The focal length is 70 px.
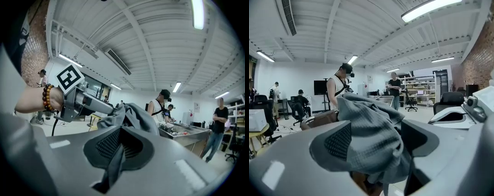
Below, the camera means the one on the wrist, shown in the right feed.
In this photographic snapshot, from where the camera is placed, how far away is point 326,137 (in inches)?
1.88

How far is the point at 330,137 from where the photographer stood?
5.1 centimetres

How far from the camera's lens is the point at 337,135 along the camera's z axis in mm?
61

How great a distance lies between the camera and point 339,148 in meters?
0.06

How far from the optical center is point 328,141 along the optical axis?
0.05 metres

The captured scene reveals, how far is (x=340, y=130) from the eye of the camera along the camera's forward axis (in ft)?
0.22
